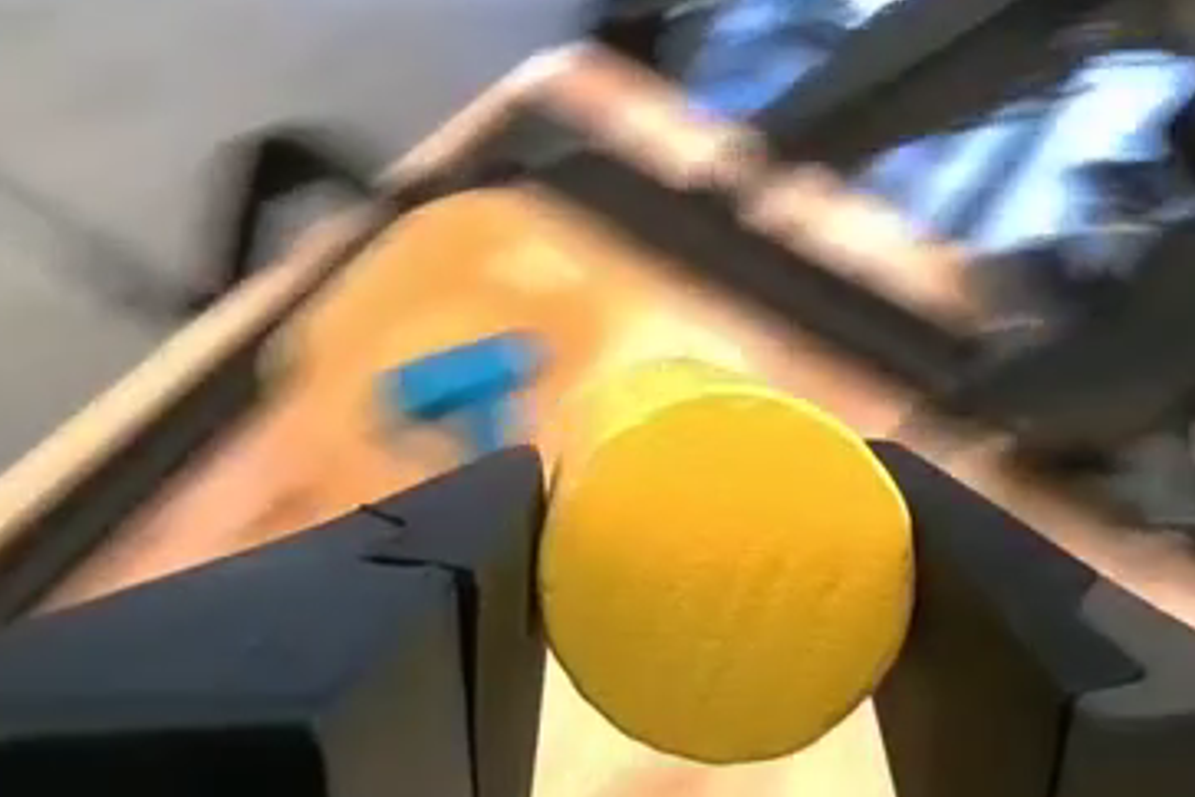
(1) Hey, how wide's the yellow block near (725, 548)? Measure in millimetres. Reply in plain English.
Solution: The yellow block near (725, 548) measures 29 mm across.
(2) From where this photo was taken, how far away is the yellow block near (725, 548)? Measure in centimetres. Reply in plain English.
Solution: From the lens, the yellow block near (725, 548) is about 8.3 cm away.
